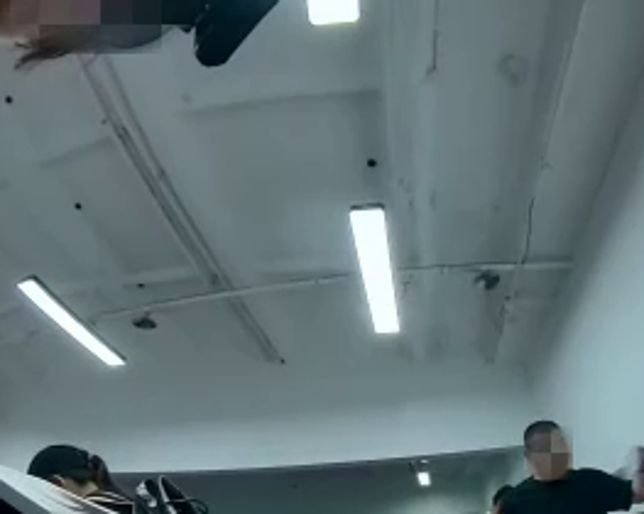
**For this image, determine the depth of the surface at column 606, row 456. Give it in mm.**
Roughly 1684 mm.

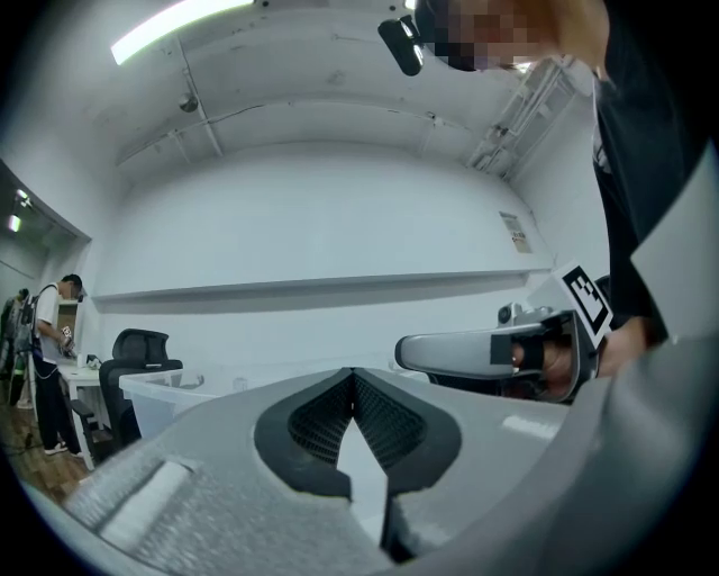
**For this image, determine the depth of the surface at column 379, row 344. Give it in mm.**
Roughly 1097 mm.

